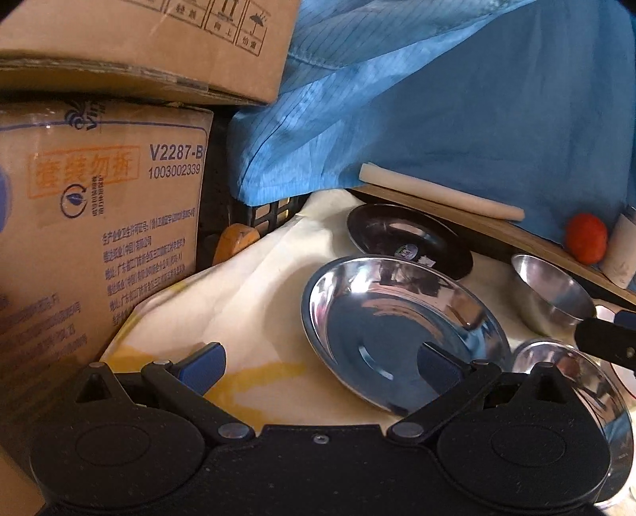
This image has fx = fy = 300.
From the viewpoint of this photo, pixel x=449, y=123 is 0.318 m away.
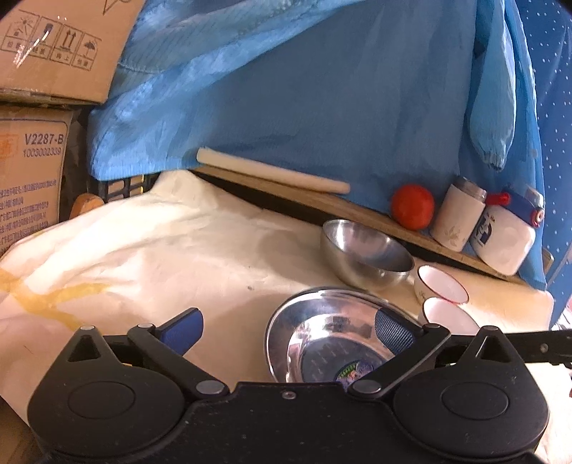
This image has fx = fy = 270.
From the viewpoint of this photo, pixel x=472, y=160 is 0.341 m away.
